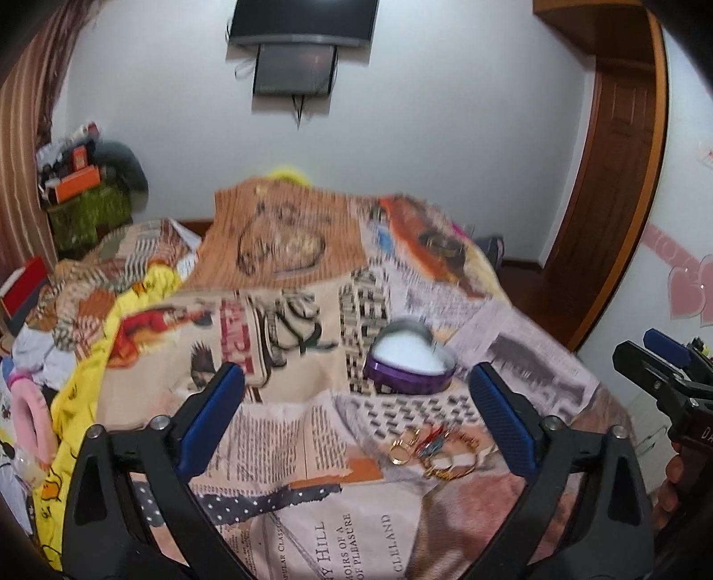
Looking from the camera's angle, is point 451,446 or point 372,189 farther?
point 372,189

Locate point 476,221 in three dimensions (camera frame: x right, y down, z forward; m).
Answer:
(0.811, -0.451, 1.719)

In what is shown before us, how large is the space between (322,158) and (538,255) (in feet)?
6.23

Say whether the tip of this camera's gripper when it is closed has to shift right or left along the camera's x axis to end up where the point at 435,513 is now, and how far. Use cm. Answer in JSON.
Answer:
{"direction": "right", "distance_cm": 5.6}

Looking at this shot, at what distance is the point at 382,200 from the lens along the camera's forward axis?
91.1 centimetres

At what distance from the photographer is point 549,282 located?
1.84 metres

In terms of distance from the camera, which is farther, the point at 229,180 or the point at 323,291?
the point at 229,180

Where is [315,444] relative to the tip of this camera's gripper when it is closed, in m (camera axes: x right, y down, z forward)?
(-0.035, 0.096, 0.070)

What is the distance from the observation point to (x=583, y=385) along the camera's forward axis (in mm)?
274

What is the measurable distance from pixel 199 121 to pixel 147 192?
21.41 inches

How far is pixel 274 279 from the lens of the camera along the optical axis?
1.848 ft

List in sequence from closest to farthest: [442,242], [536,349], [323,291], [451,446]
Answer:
[451,446], [536,349], [323,291], [442,242]

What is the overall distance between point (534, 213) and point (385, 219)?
1588 millimetres

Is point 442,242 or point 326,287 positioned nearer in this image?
point 326,287

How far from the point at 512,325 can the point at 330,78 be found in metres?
1.32

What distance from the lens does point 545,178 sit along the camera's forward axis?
155.8 cm

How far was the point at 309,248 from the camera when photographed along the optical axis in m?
0.63

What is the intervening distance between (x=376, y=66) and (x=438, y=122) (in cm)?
47.5

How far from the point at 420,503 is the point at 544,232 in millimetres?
2340

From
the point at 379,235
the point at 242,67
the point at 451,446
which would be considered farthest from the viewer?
the point at 242,67

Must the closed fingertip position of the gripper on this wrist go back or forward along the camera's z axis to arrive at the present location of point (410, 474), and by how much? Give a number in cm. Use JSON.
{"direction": "forward", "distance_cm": 4.9}

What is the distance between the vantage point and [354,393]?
26.1 centimetres

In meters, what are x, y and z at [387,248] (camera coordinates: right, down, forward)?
(0.075, -0.099, 0.694)

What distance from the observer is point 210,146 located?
1.19m

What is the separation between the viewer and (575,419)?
0.22m

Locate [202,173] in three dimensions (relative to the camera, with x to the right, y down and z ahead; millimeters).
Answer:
(-872, -636, 1263)

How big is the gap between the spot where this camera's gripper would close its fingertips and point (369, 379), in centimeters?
16.7
